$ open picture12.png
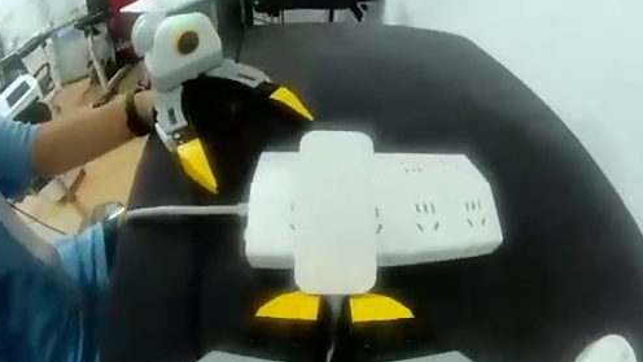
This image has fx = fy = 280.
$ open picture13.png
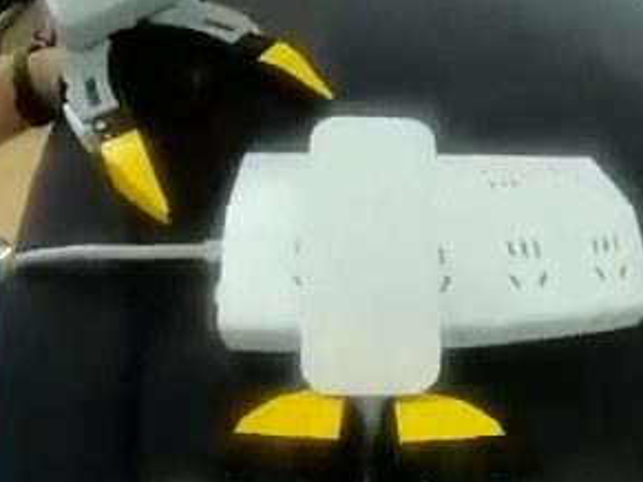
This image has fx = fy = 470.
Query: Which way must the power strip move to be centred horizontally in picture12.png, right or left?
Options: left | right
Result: left
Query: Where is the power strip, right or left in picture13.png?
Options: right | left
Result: right
